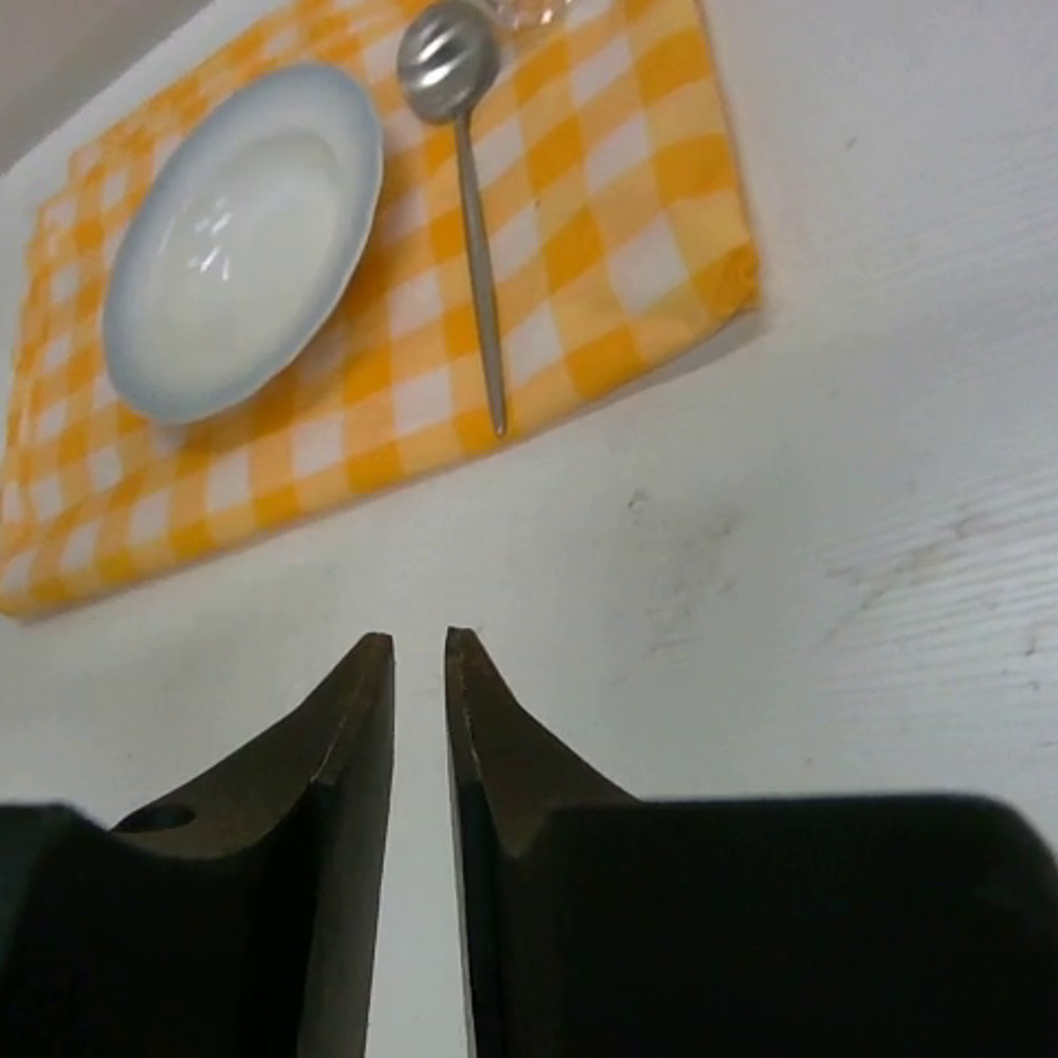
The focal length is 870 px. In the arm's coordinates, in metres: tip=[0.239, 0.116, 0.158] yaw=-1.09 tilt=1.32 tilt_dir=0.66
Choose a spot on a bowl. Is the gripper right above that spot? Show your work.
Bowl: pixel (247, 236)
Going straight down, the gripper lands at: (709, 746)
Gap right in the picture ≈ -0.190 m
Gap up in the picture ≈ 0.265 m
Picture right, in the arm's axes = (cos(yaw), sin(yaw)) = (cos(-1.09), sin(-1.09)) = (0.462, -0.887)
Picture up, in the arm's axes = (-sin(yaw), cos(yaw)) = (0.887, 0.462)
Move = gap right * picture right + gap up * picture up = -0.190 * (0.462, -0.887) + 0.265 * (0.887, 0.462) = (0.147, 0.291) m
Target = tip + move = (0.239, 0.116) + (0.147, 0.291) = (0.386, 0.407) m
Length of the move = sqrt(0.147^2 + 0.291^2) = 0.326 m
Lined up (within 0.02 m)? 0.326 >= 0.02, so no
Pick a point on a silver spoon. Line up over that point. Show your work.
Silver spoon: pixel (448, 56)
Going straight down, the gripper lands at: (709, 746)
Gap right in the picture ≈ -0.063 m
Gap up in the picture ≈ 0.294 m
Picture right, in the arm's axes = (cos(yaw), sin(yaw)) = (cos(-1.09), sin(-1.09)) = (0.462, -0.887)
Picture up, in the arm's axes = (-sin(yaw), cos(yaw)) = (0.887, 0.462)
Move = gap right * picture right + gap up * picture up = -0.063 * (0.462, -0.887) + 0.294 * (0.887, 0.462) = (0.232, 0.192) m
Target = tip + move = (0.239, 0.116) + (0.232, 0.192) = (0.471, 0.308) m
Length of the move = sqrt(0.232^2 + 0.192^2) = 0.301 m
Lined up before the move (within 0.02 m)? 0.301 >= 0.02, so no
